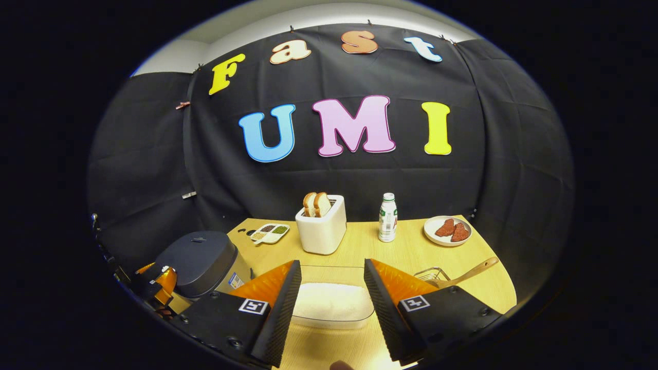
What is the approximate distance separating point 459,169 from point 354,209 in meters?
0.645

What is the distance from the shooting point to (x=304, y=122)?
28.07 inches

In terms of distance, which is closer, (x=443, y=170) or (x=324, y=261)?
(x=324, y=261)

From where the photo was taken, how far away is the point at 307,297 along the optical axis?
316mm

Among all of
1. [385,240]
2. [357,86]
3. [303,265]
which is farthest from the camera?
[357,86]

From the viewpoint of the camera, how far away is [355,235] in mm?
629

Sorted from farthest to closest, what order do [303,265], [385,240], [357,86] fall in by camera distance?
1. [357,86]
2. [385,240]
3. [303,265]

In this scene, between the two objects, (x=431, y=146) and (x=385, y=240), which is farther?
(x=431, y=146)

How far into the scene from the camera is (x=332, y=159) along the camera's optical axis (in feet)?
2.495

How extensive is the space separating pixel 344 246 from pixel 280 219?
46.1 cm

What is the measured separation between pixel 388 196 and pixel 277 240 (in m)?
0.460

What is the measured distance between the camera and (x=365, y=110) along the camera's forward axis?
2.218 ft

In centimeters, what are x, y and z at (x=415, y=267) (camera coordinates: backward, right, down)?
(-38.6, 24.7, 26.0)

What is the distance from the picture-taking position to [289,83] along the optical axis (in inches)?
25.63

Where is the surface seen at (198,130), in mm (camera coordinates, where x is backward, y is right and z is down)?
(-775, -916, -461)

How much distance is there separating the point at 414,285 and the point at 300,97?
0.856 metres

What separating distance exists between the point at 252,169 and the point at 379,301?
89.1 cm

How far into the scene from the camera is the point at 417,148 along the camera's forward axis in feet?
2.302

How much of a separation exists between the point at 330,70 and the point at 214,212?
1219mm

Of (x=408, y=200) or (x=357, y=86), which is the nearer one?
(x=357, y=86)

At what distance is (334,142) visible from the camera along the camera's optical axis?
729mm

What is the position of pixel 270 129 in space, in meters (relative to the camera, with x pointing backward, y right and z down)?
(-0.738, -0.306, -0.344)

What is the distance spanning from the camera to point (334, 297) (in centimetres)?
31.0
